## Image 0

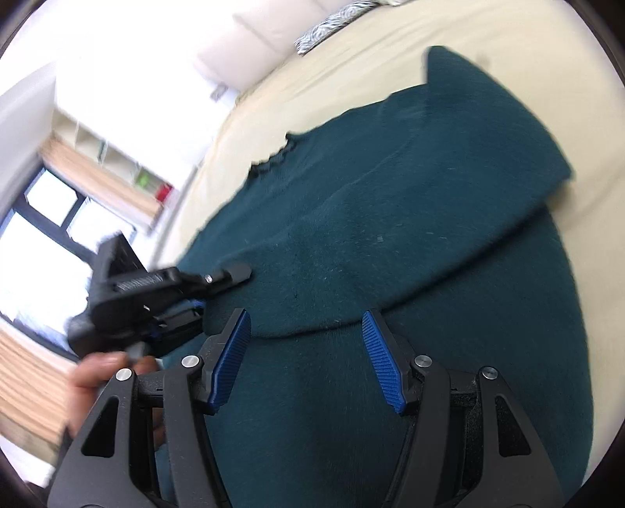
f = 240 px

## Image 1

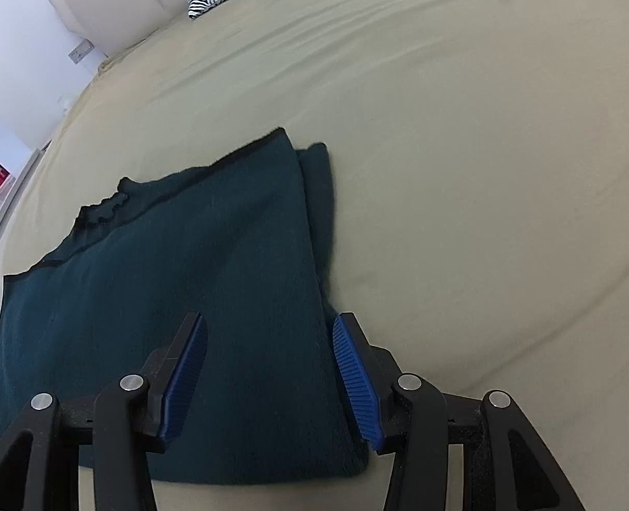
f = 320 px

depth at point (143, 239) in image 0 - 2.3 m
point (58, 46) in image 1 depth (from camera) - 1.2 m
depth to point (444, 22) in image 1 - 0.3 m
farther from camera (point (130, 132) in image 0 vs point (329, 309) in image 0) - Point (130, 132) in image 0
